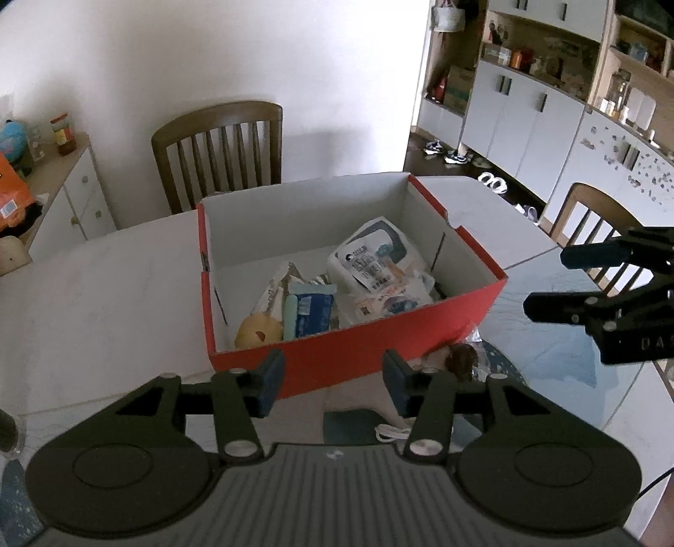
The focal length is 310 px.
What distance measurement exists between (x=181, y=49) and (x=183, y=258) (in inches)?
30.93

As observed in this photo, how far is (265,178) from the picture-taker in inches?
44.28

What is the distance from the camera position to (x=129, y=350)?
0.308 meters

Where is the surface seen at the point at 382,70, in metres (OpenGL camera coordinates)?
(0.191, 0.813, -1.018)

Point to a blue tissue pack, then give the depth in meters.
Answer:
(313, 309), 0.314 meters

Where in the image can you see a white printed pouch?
(378, 261)

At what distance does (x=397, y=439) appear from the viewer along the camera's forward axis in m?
0.262

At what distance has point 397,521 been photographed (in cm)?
3.9

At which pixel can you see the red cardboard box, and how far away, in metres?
[337,357], 0.257 metres

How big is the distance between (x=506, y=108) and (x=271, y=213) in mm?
2318

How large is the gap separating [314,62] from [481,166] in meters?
1.977

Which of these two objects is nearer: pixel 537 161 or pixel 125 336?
pixel 125 336

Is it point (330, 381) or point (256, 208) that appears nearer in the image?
point (330, 381)

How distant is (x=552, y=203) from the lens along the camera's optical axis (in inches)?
69.61

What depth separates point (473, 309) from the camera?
0.290 metres

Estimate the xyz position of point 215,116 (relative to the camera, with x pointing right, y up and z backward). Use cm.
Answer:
(-37.7, 52.4, -86.6)

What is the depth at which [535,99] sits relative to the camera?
1.572 m

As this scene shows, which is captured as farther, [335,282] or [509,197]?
[509,197]

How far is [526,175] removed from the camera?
1.907m

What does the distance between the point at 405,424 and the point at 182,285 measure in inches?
12.53

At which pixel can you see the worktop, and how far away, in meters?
[105,285], 0.370 meters

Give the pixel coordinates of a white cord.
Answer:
[389,433]
